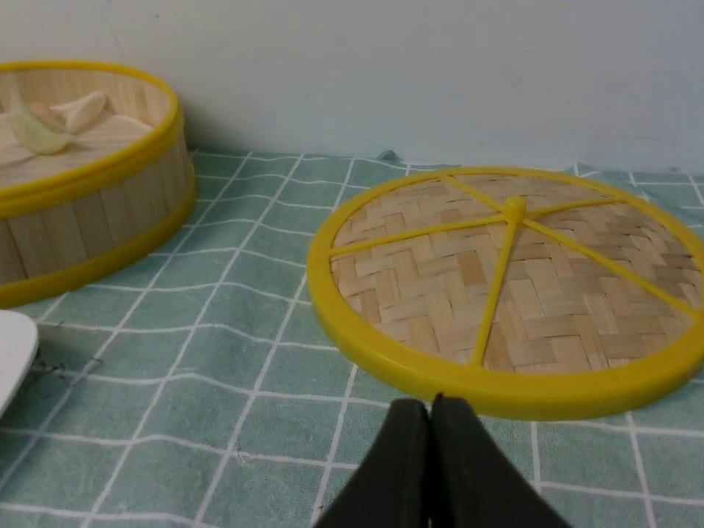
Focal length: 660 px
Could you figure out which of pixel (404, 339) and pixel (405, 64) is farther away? Looks like pixel (405, 64).
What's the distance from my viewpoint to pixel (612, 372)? Close to 322 mm.
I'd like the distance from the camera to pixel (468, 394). Its depth is about 321 mm.
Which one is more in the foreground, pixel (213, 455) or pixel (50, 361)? Pixel (213, 455) is nearer the lens.
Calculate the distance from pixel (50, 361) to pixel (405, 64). Looks like 336 mm.
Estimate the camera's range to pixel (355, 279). That's 395 mm.
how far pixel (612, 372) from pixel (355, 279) roughly 154 mm
